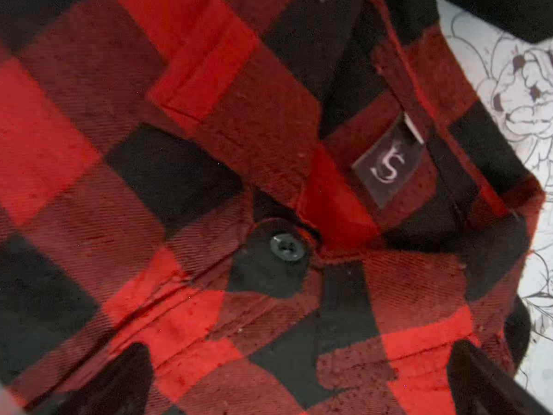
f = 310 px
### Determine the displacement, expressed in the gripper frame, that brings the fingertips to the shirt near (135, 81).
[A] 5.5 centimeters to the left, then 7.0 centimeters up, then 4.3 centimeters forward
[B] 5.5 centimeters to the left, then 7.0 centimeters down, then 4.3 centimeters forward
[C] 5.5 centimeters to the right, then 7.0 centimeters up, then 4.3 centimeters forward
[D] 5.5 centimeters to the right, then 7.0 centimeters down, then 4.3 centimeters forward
A

